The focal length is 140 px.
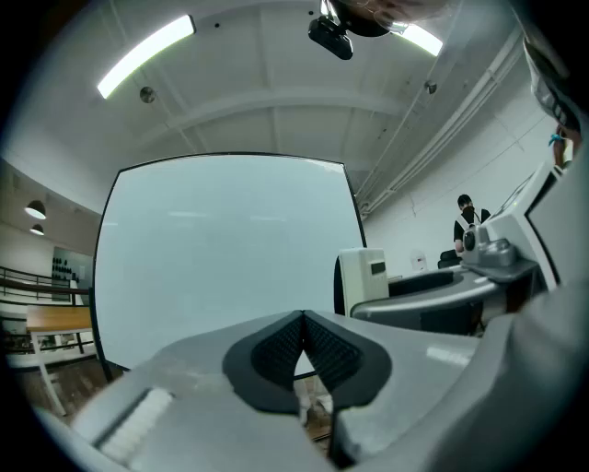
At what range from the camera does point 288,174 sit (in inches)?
23.72

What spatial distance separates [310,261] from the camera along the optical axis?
516mm

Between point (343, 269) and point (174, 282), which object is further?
point (174, 282)

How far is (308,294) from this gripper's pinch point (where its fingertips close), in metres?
0.404

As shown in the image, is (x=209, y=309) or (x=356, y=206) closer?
(x=209, y=309)

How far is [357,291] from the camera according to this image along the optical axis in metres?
0.096

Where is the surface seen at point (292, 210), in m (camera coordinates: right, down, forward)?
(-0.017, -0.107, 0.555)

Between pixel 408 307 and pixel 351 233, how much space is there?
0.564m

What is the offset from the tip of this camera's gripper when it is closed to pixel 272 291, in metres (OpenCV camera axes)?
(-0.089, 0.135, 0.346)

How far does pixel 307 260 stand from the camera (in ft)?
1.685

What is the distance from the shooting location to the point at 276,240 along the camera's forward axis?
507 millimetres

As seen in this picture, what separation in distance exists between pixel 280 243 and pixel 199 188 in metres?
0.408

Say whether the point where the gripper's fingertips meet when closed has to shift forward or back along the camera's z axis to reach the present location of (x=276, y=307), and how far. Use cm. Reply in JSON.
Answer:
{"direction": "forward", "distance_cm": 33.5}

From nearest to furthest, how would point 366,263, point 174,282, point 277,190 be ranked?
point 366,263
point 174,282
point 277,190

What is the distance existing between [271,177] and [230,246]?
0.339m

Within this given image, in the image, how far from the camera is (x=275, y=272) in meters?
0.475

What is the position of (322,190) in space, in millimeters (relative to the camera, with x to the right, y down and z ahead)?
(122, -217, 622)

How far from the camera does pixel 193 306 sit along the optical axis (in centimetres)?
37.7

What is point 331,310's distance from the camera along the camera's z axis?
0.484 metres

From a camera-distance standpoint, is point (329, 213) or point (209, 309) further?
point (329, 213)

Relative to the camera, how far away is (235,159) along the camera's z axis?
0.560m

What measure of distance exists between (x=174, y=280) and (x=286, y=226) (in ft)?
1.500

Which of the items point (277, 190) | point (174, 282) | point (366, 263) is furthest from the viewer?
point (277, 190)

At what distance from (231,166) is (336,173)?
1.687 feet

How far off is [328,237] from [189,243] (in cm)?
53.2

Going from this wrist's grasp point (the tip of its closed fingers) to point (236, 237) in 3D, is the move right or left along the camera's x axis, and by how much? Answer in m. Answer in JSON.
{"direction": "left", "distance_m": 0.221}

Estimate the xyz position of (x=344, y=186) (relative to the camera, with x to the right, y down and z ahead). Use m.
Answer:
(0.245, -0.256, 0.662)
